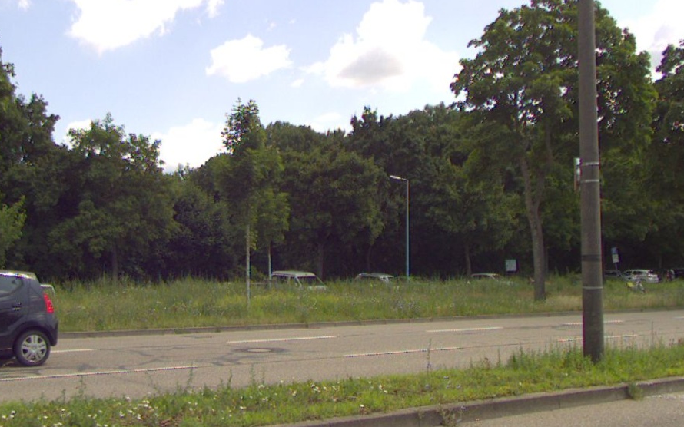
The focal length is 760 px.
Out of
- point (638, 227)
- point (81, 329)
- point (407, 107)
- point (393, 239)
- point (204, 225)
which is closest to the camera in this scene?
point (81, 329)

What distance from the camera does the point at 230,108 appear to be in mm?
22263

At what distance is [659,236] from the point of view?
80228mm

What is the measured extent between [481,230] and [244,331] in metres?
42.6

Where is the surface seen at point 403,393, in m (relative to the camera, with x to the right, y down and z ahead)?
(0.55, 1.62, 7.25)

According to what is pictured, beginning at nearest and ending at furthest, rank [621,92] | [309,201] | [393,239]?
1. [621,92]
2. [309,201]
3. [393,239]

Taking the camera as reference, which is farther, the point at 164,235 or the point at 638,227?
the point at 638,227

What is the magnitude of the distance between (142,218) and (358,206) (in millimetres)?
13678

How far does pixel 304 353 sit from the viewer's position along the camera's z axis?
40.9 feet

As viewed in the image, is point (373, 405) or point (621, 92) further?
point (621, 92)

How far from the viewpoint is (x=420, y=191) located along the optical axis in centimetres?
5856

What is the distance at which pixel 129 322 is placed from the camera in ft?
59.4

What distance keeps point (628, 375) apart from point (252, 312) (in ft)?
43.2

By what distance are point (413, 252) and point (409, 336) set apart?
1943 inches

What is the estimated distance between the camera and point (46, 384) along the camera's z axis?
27.8 ft

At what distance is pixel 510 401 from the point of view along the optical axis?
25.2 ft

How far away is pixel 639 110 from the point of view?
3133 cm

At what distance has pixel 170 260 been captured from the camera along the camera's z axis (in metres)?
49.4

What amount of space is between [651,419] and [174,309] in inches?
562

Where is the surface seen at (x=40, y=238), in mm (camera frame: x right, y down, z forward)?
(-16322, 1235, 38939)

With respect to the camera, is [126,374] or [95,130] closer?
[126,374]

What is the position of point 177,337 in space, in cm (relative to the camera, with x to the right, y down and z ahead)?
(-343, 251, 1552)

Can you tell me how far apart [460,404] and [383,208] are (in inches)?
1931
